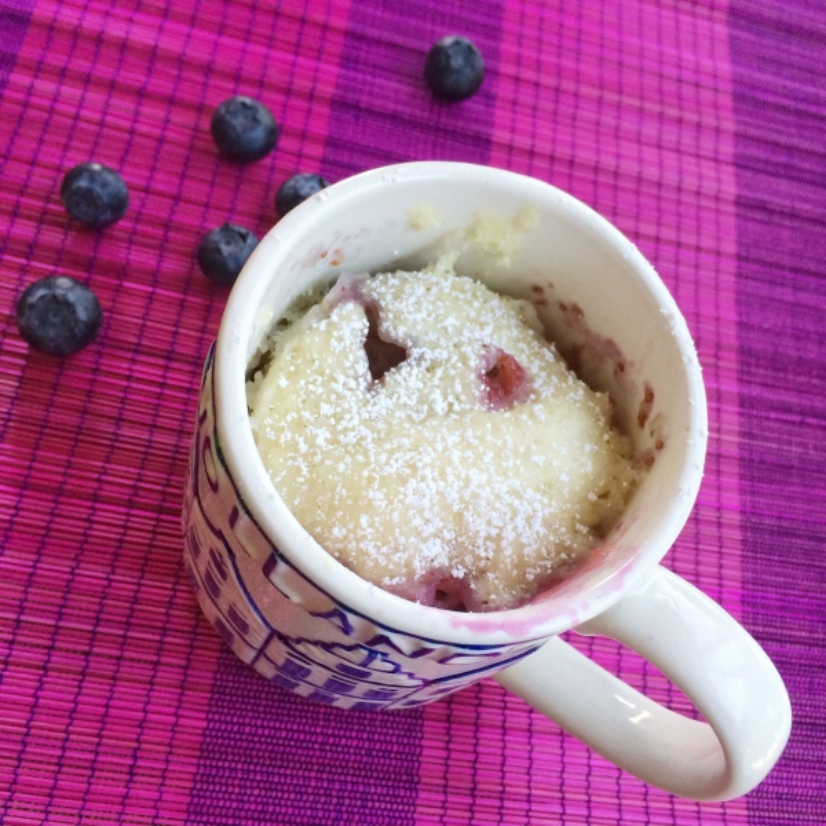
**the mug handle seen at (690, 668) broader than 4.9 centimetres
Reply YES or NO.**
NO

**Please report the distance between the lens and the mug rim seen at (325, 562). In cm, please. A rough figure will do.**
The camera is 19 centimetres from the mug rim seen at (325, 562).

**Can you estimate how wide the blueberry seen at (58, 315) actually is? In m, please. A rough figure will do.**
That'd be about 0.02 metres.

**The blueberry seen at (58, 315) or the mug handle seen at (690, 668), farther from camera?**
The blueberry lies farther out.

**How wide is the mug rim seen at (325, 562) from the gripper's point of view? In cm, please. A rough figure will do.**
Approximately 8 centimetres.

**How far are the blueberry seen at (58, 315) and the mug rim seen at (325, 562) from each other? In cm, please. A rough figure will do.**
Roughly 12 centimetres in a straight line.

